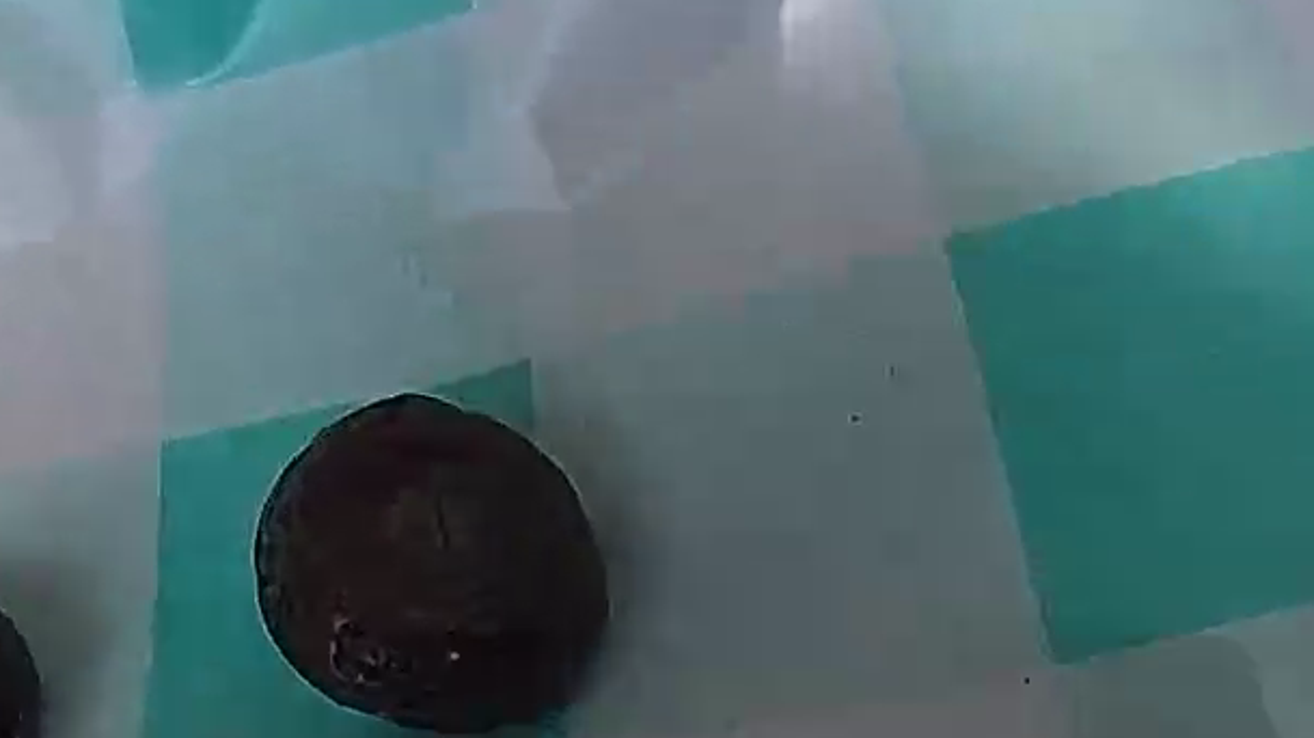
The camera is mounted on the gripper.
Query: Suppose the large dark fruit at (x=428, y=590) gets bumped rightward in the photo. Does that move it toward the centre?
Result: yes
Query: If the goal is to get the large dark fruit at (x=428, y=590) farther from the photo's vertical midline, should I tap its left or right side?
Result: right
